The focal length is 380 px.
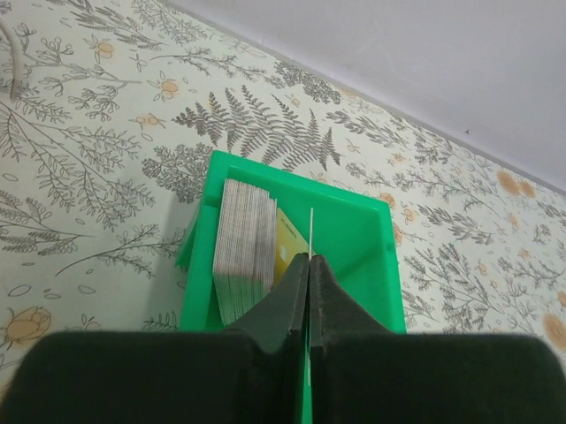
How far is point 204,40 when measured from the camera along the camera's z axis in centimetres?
38.2

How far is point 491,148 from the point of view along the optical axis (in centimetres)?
52.2

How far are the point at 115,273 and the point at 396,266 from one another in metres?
0.170

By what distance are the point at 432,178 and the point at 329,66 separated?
180 mm

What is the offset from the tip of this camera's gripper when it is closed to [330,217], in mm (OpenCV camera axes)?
(20, -16, 99)

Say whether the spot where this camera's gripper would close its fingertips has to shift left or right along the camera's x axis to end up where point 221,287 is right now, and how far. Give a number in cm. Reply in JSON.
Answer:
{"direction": "left", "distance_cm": 4.1}

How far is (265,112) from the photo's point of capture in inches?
14.38

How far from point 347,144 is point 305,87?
7.9 cm

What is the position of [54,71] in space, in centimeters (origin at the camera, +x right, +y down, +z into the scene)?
(-16.7, -10.3, 29.4)

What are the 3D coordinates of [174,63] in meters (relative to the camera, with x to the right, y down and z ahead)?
(-0.096, -0.133, 0.349)

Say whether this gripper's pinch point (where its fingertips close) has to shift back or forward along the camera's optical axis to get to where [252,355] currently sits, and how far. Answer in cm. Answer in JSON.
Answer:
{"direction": "back", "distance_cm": 11.3}

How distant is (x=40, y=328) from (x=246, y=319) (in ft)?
0.572

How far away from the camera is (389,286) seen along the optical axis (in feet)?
0.710

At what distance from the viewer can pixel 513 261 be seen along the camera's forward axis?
16.04 inches

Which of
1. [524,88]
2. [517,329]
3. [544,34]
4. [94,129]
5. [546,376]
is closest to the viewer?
[546,376]

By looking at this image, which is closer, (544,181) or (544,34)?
(544,34)

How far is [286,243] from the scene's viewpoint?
23.5 cm

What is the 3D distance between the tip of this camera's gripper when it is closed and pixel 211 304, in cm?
8.3

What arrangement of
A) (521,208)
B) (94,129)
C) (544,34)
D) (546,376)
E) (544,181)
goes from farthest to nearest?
1. (544,181)
2. (521,208)
3. (544,34)
4. (94,129)
5. (546,376)

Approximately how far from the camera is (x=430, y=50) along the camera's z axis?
1.355 ft

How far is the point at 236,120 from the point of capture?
34.4 cm

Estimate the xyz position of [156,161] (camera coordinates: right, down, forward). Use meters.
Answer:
(-0.092, -0.037, 0.290)

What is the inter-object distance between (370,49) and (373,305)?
313mm

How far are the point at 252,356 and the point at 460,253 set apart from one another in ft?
1.279

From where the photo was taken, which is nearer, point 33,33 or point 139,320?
point 139,320

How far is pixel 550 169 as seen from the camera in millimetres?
544

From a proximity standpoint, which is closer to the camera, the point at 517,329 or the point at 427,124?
the point at 517,329
